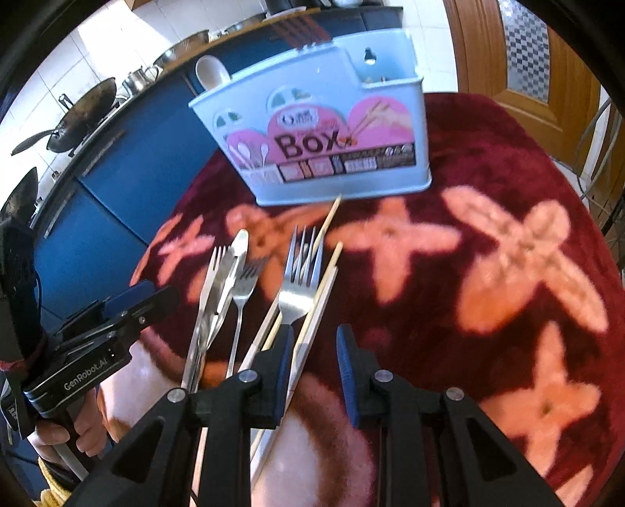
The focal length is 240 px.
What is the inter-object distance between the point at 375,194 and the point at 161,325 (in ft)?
0.809

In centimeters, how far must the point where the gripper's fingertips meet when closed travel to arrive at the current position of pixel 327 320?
2.7

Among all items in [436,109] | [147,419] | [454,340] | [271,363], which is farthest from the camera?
[436,109]

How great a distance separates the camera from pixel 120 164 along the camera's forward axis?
16.22 inches

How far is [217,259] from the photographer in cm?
21.4

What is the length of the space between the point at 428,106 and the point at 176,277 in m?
0.426

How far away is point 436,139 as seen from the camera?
0.229 meters

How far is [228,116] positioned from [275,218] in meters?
0.111

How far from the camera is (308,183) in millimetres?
215

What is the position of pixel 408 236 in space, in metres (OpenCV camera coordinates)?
(0.072, -0.026, 0.170)

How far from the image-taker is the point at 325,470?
0.338 feet

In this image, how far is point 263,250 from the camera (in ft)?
0.703

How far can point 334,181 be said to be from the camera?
207 millimetres

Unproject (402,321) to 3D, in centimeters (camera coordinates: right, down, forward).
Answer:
(5.5, 3.1, 13.7)

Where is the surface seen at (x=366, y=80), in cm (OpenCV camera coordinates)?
(4.7, -17.0, 16.1)

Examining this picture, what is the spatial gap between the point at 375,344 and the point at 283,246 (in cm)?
11.5

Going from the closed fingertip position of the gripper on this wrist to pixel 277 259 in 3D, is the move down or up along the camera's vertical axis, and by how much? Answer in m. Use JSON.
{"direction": "up", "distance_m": 0.046}

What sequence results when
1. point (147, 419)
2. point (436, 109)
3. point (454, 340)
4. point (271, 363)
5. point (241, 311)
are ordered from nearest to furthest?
point (147, 419)
point (271, 363)
point (454, 340)
point (241, 311)
point (436, 109)

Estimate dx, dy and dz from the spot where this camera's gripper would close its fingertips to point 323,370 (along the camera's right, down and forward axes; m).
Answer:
(0.005, 0.024, 0.008)

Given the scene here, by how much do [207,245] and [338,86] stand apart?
0.205 meters

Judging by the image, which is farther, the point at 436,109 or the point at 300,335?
the point at 436,109

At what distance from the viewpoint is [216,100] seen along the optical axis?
0.484ft

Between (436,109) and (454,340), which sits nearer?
(454,340)

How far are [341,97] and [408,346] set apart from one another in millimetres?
169

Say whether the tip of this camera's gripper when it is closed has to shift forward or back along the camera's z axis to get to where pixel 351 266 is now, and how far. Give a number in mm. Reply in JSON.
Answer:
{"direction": "forward", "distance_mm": 42}

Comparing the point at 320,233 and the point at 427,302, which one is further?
the point at 320,233

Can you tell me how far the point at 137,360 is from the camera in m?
0.193
